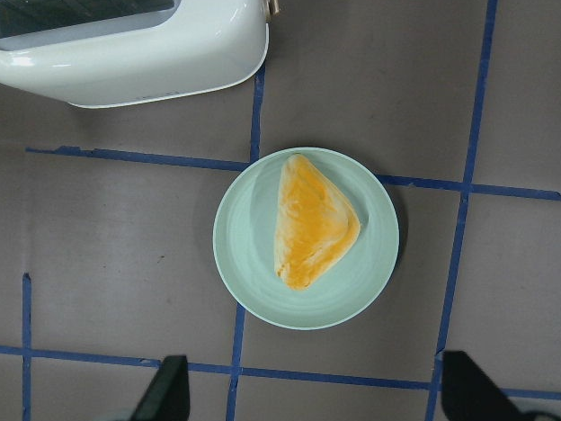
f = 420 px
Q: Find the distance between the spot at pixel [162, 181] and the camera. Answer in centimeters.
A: 46.1 centimeters
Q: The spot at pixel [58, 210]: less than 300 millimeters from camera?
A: No
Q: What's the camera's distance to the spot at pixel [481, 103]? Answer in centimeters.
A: 45.1 centimeters
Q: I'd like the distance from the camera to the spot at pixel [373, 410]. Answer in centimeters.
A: 49.8 centimeters
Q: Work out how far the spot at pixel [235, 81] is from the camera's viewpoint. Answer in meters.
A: 0.424 meters
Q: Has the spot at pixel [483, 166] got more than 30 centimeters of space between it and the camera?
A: Yes
